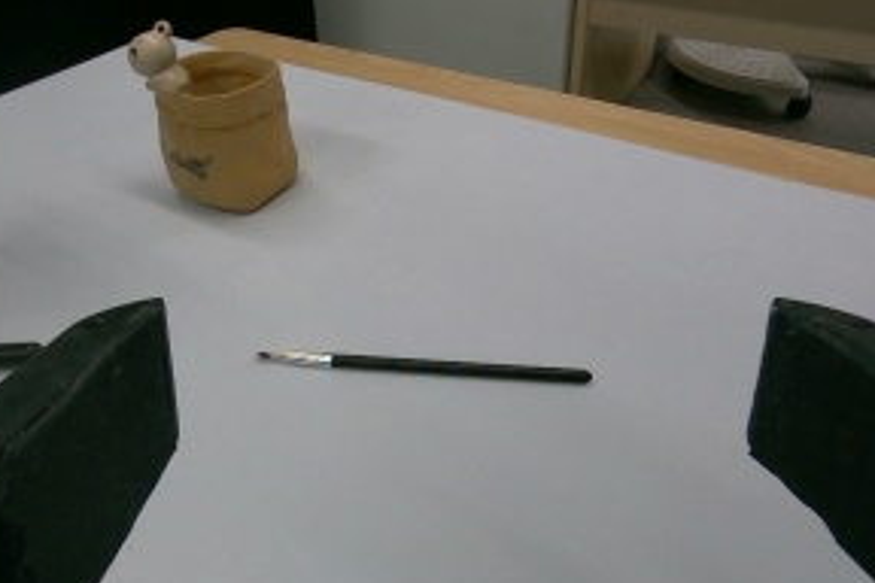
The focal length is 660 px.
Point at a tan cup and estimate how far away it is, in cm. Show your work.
Location: (223, 119)
Edge pixels: (163, 140), (287, 124)
Span in pixels = √((287 − 163)² + (140 − 124)²) = 125 px
Real span ≈ 7.3 cm
Depth = focal length × real span ÷ span in pixels = 660 × 7.3 ÷ 125 = 38.5 cm
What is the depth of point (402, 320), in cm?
32.2
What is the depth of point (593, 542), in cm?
22.7
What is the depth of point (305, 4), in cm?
154.1
